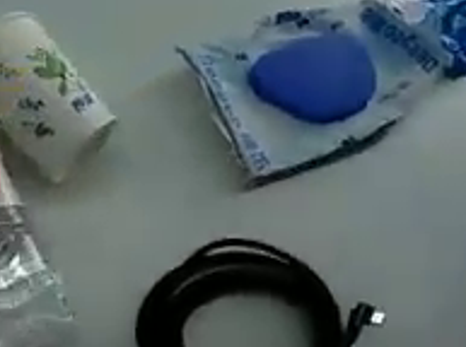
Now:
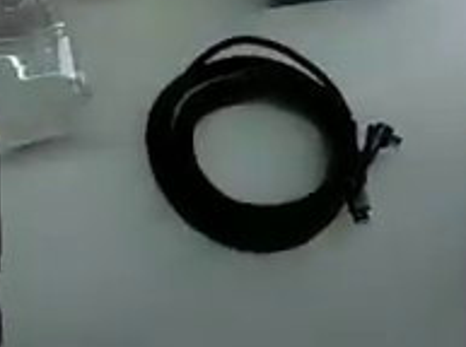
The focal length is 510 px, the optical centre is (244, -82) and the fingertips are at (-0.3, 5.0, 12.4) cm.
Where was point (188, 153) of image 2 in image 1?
out of view
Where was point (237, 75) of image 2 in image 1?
[221, 270]
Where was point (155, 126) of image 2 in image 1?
[144, 321]
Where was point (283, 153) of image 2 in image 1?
[269, 341]
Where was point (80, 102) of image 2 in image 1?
[64, 319]
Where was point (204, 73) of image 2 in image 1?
[187, 273]
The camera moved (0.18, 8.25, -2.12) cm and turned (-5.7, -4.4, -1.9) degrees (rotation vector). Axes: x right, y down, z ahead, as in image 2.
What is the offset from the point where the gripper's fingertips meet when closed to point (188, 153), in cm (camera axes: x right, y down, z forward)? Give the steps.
Same point in image 1: out of view, so can't triangulate
Depth by eye ≈ 22.1 cm
Right of the camera ≈ -2.7 cm
Down from the camera ≈ 11.1 cm
Offset = (right, down, depth) - fingertips = (-2.7, 11.1, 22.1) - (-0.3, 5.0, 12.4) = (-2.4, 6.1, 9.7) cm
Between the fingers? no
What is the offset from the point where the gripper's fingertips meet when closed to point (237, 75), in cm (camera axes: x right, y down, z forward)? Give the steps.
Same point in image 1: (221, 270)
Lens distortion: too large to triangulate
Depth by eye ≈ 26.0 cm
Right of the camera ≈ -0.4 cm
Down from the camera ≈ 8.3 cm
Offset = (right, down, depth) - fingertips = (-0.4, 8.3, 26.0) - (-0.3, 5.0, 12.4) = (-0.1, 3.3, 13.6) cm
Between the fingers? no
